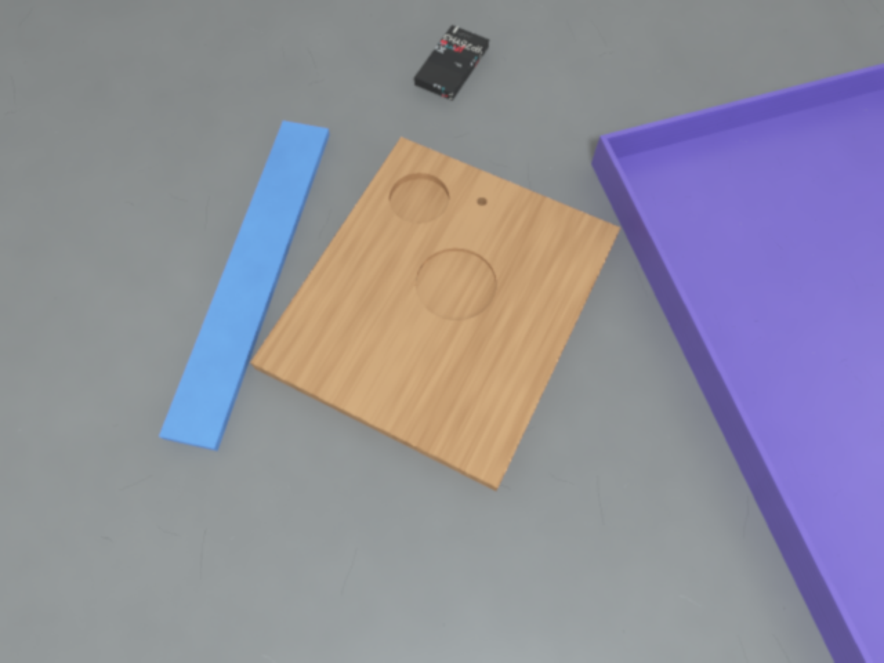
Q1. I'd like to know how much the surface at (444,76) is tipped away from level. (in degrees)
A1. 0

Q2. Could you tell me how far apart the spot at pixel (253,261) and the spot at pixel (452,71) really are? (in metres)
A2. 0.20

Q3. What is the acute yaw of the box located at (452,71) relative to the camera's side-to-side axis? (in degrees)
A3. 62

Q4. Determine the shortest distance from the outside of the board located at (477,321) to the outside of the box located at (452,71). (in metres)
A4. 0.05

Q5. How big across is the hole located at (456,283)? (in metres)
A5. 0.05

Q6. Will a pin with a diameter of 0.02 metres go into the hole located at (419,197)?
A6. Yes

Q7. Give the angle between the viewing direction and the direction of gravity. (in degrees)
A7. 23

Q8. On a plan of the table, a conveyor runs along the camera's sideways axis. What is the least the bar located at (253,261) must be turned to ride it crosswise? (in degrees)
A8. 12

